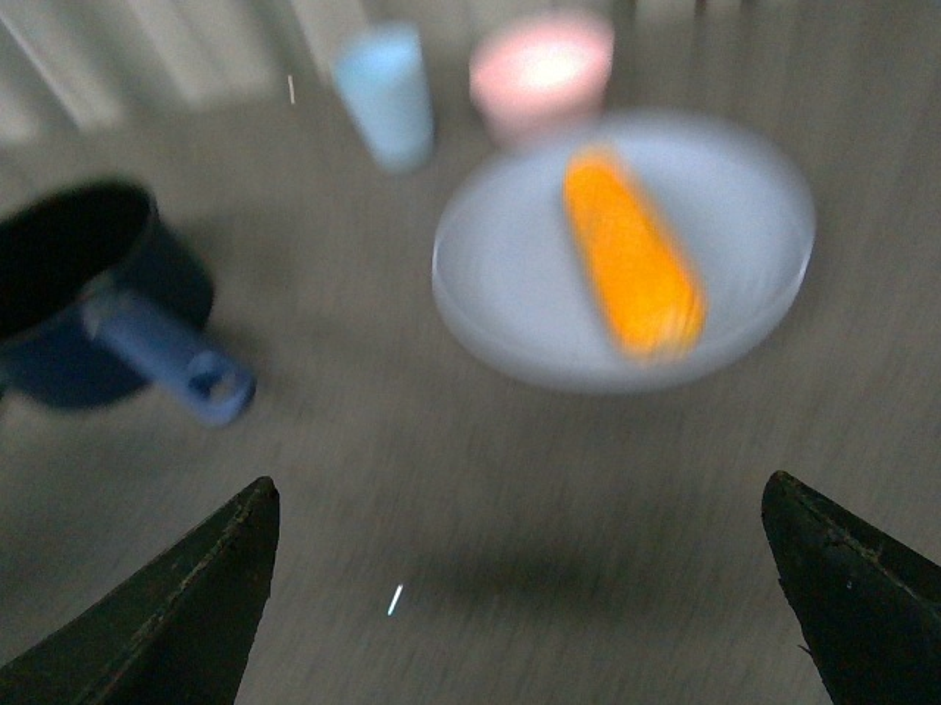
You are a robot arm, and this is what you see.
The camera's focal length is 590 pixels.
the corn at <632, 257> span across: 51 millimetres
estimated depth of the corn at <632, 257>: 314 millimetres
